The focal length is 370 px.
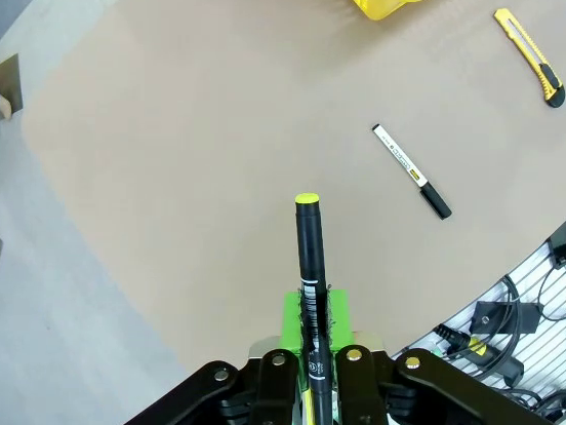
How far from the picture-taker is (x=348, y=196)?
0.426m

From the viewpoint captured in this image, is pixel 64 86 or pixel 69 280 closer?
pixel 64 86

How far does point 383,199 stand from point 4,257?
1890 mm

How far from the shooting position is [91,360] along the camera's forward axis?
5.079 ft

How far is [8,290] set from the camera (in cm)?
154.0

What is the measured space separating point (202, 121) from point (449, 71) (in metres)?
0.300

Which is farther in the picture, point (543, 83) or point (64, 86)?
point (64, 86)

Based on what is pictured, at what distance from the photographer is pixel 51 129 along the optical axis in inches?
17.55

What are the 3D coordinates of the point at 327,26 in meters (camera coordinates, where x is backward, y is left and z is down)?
(-0.390, -0.051, -0.214)

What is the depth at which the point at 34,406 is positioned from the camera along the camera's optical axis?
169.2 cm

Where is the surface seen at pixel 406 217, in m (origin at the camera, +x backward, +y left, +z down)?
(-0.424, -0.146, 0.006)

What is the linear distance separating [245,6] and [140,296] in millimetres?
397

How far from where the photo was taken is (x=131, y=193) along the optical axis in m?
0.451

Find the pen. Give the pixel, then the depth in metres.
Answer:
(309, 261), 0.137 metres

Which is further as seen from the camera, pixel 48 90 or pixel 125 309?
pixel 125 309

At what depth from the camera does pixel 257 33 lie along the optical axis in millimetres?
399

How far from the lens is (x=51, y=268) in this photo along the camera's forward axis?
1.477m

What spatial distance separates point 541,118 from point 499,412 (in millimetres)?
450
